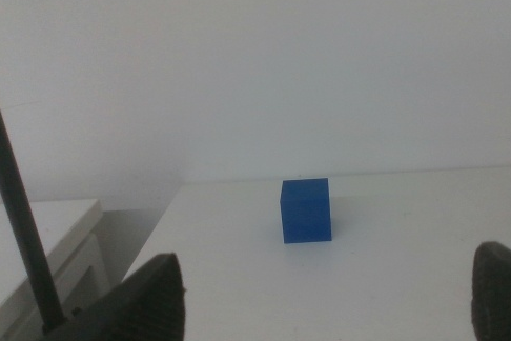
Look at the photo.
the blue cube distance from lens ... 49.4 cm
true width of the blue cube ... 5.1 cm
